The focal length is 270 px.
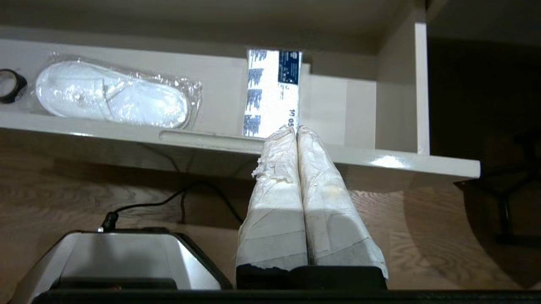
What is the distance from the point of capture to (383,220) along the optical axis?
84.3 cm

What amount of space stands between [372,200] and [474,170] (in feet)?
1.961

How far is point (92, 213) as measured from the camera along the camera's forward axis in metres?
0.852

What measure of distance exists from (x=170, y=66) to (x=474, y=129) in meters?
0.965

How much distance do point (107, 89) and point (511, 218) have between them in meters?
1.198

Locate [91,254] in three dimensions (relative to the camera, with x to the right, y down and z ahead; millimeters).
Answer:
(-386, 218, 584)

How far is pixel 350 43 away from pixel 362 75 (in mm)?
73

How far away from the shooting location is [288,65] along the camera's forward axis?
0.497 metres

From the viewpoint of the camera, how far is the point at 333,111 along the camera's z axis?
1.695 ft

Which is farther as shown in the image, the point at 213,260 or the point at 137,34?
the point at 213,260

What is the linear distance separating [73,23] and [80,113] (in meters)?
0.227

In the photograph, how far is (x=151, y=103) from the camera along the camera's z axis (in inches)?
19.12

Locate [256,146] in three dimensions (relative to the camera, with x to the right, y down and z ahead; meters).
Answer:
(-0.016, -0.007, 0.293)

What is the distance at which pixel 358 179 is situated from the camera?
0.372 m

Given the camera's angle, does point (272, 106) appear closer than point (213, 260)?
Yes

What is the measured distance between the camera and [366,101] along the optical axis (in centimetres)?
51.9

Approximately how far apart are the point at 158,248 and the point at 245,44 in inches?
18.34

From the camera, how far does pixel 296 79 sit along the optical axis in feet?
1.612

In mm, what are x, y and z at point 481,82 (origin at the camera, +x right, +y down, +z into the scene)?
(744, -248, 955)

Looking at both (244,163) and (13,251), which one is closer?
(244,163)

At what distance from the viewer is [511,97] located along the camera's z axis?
942 mm

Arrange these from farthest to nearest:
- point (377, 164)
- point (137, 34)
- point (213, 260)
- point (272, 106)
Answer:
point (213, 260), point (137, 34), point (272, 106), point (377, 164)

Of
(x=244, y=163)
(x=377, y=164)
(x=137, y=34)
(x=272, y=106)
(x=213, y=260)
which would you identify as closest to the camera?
(x=377, y=164)
